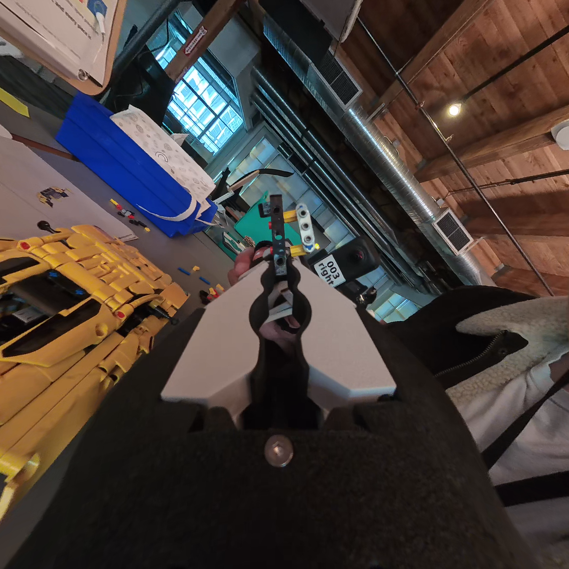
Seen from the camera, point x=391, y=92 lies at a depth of 3.0 meters.
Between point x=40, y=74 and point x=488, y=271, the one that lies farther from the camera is point x=488, y=271.
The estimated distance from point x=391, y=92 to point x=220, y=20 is 2.6 meters.
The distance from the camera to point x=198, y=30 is 3.4 meters.
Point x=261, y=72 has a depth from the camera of 4.9 meters.
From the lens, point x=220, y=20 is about 3.4 meters away.
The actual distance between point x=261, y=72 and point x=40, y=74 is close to 3.6 meters.
